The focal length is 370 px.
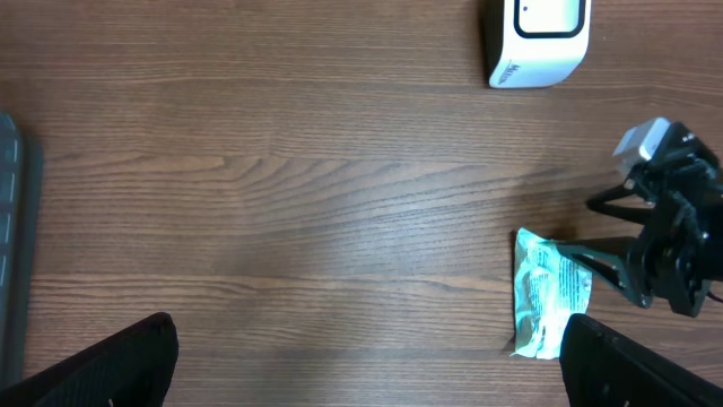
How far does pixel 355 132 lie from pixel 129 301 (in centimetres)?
28.3

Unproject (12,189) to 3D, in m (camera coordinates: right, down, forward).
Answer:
(-0.327, -0.015, 0.338)

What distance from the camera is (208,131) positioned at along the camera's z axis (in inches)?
15.26

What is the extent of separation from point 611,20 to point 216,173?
0.50m

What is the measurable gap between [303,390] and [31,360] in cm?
25.8

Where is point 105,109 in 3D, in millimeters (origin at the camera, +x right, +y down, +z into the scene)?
(-274, -102, 385)

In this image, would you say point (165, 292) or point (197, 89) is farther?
point (197, 89)

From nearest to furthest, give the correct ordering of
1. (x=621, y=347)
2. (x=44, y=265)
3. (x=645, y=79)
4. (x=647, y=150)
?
(x=621, y=347) < (x=647, y=150) < (x=44, y=265) < (x=645, y=79)

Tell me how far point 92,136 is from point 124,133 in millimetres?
33

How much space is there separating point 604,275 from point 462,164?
16.9cm

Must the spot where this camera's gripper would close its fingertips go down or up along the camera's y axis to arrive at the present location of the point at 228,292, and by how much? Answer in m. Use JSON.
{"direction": "down", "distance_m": 0.053}

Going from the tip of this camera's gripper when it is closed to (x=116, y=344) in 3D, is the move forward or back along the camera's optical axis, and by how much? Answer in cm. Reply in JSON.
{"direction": "back", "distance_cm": 2.2}

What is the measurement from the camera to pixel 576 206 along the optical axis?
0.40 metres

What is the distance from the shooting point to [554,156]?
0.41 metres

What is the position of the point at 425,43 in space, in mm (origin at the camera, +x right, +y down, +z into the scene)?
(70, -186, 420)

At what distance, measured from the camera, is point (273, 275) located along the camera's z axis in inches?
14.50

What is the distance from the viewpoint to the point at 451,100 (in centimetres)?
41.1

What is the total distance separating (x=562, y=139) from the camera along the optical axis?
16.23 inches

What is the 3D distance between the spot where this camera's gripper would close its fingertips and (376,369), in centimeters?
29.4

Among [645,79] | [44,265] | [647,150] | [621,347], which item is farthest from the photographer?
[645,79]

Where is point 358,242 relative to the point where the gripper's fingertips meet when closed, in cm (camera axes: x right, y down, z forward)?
(-0.5, 0.5, 28.4)

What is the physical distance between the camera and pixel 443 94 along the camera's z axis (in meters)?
0.41

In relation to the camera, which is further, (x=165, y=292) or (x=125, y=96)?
(x=125, y=96)

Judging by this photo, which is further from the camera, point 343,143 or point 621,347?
point 343,143

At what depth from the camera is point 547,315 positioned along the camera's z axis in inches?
14.07

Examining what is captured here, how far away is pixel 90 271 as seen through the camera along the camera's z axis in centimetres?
35.8

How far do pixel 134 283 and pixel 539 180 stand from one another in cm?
43.4
